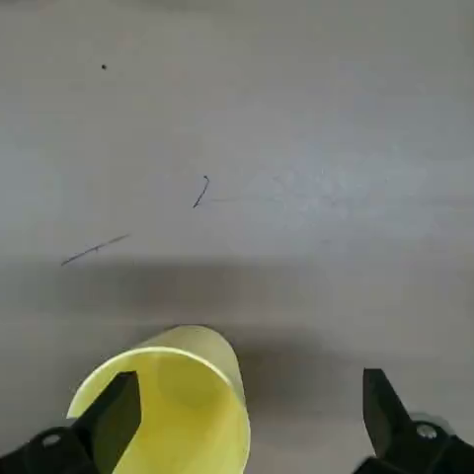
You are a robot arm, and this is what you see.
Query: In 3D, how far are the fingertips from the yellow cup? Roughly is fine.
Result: 0.09 m.
